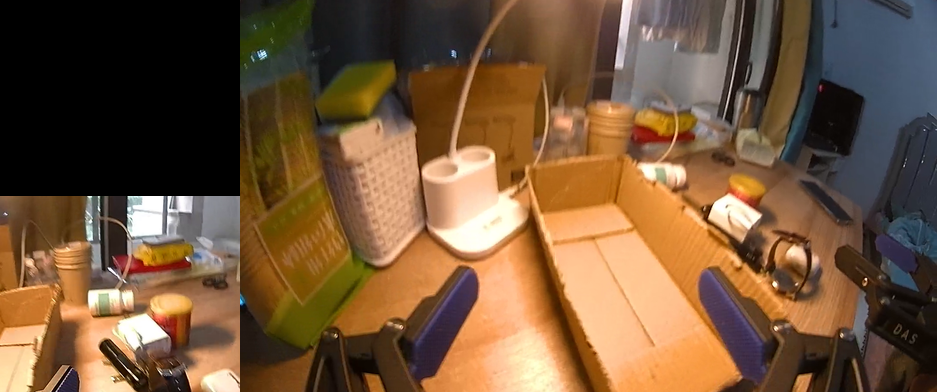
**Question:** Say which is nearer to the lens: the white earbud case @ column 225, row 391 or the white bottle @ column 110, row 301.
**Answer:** The white earbud case

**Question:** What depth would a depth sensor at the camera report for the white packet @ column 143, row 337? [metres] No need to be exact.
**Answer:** ~0.26 m

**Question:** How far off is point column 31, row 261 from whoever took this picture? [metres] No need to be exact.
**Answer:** ~0.39 m

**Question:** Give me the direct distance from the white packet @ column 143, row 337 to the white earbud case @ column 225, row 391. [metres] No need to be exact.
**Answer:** ~0.11 m

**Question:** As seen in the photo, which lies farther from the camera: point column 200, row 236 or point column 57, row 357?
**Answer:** Point column 200, row 236

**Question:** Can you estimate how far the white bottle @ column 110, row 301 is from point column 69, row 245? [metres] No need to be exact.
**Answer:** ~0.15 m

